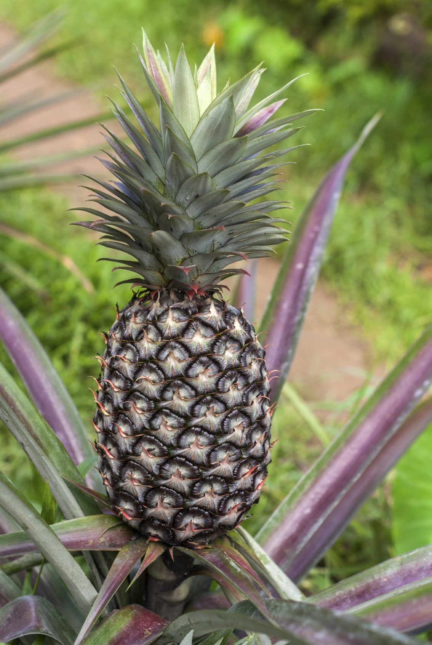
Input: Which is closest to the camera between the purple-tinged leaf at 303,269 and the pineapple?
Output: pineapple
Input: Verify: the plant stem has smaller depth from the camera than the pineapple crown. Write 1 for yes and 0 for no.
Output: 0
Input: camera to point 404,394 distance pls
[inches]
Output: 27
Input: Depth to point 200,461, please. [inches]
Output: 22
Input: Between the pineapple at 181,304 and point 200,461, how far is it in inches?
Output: 4
